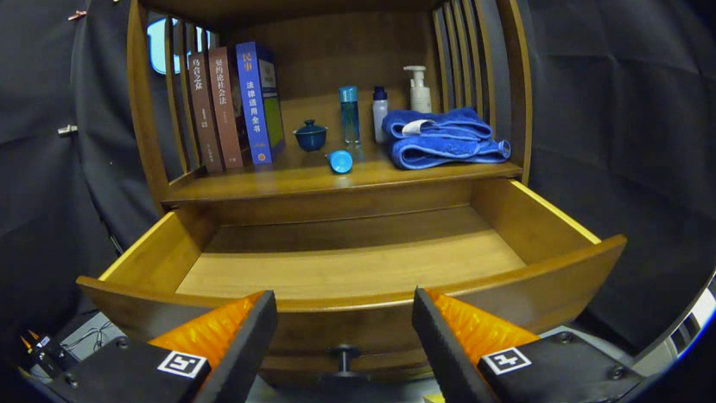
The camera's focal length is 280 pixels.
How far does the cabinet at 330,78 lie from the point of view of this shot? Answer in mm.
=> About 616 mm.
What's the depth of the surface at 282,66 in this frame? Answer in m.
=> Maybe 0.596 m.
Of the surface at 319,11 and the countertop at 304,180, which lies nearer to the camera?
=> The countertop at 304,180 is nearer.
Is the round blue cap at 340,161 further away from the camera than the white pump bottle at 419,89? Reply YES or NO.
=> NO
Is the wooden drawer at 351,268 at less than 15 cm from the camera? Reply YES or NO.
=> NO
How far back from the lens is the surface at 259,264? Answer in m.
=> I'd estimate 0.393 m.
